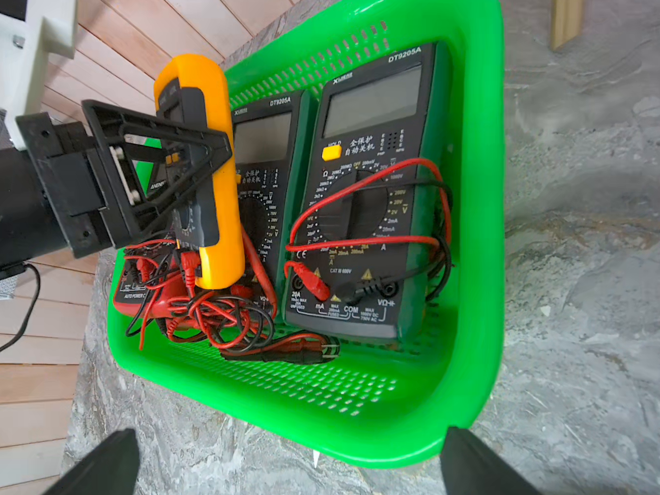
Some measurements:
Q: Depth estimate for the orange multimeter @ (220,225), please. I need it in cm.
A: 20.8
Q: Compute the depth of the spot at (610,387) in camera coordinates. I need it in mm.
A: 195
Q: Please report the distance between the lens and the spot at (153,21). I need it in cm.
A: 48.1
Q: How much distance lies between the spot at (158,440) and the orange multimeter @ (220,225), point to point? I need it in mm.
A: 344
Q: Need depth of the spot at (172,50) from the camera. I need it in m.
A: 0.524
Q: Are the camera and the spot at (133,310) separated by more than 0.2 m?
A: Yes
